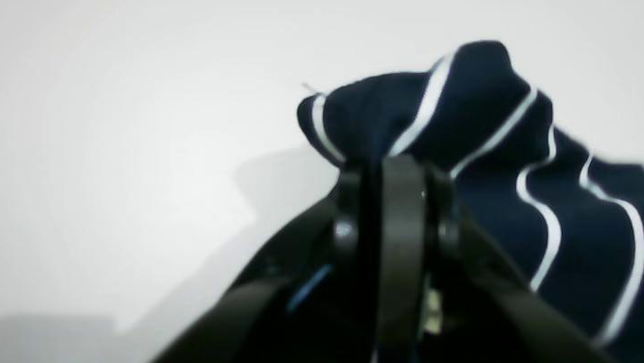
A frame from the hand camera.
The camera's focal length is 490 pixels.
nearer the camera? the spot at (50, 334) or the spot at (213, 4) the spot at (50, 334)
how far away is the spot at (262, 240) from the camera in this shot approx. 18.5 cm
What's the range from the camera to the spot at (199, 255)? approx. 18.3 cm
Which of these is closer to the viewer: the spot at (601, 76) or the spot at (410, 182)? the spot at (410, 182)
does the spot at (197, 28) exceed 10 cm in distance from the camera yes
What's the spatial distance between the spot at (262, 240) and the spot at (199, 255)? approx. 2.2 cm
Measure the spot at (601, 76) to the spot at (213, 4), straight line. approx. 17.2 cm
